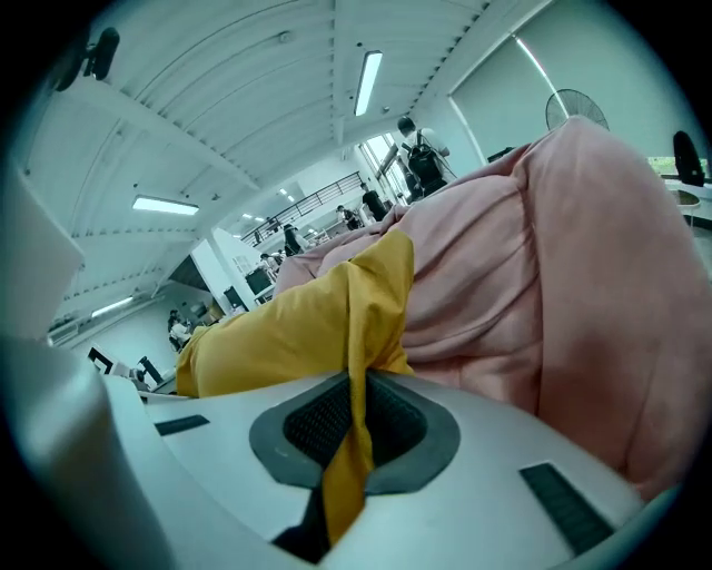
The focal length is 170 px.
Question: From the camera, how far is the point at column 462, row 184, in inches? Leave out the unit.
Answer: 7.1

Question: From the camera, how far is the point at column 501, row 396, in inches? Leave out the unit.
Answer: 5.5

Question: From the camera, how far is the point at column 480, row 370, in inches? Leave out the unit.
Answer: 6.7

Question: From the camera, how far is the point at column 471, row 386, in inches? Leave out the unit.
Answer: 6.8

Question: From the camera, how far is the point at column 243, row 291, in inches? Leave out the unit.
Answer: 130.4

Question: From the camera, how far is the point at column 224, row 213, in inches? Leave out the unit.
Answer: 111.1

